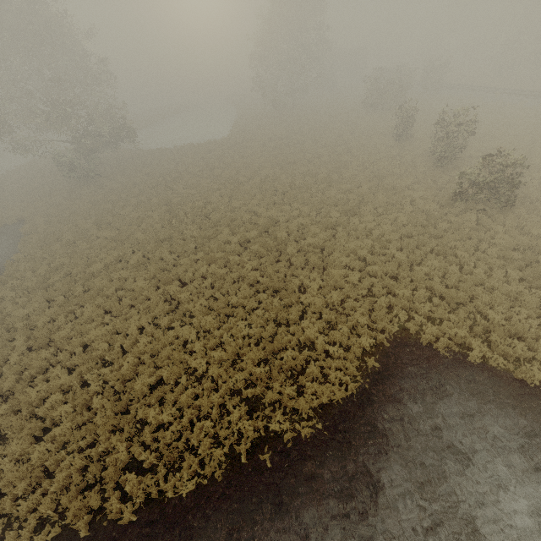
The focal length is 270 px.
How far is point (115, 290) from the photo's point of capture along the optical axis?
1503 cm

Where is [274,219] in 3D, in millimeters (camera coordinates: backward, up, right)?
(-17844, 3374, 251)

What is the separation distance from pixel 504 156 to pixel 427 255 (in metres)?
6.53

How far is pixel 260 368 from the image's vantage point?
9398 mm

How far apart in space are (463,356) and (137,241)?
1920 centimetres

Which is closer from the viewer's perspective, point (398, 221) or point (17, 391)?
point (17, 391)

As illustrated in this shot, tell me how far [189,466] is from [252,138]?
33.9 metres

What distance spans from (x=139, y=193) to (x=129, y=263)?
36.8ft

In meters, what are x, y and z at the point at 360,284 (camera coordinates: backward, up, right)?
(-12.18, -0.63, 4.05)

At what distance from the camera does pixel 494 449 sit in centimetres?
737

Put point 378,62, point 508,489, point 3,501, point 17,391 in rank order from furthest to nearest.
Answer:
1. point 378,62
2. point 17,391
3. point 3,501
4. point 508,489

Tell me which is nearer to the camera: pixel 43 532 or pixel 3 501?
pixel 43 532

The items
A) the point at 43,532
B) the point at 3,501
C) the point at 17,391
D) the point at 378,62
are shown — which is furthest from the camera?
the point at 378,62

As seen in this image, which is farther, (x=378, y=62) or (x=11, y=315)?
(x=378, y=62)

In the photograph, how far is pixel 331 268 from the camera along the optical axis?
1338 cm

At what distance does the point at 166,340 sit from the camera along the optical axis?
11.4m

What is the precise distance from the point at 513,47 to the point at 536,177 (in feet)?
112

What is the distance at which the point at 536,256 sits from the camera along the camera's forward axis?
38.4ft

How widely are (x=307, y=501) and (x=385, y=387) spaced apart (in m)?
4.02
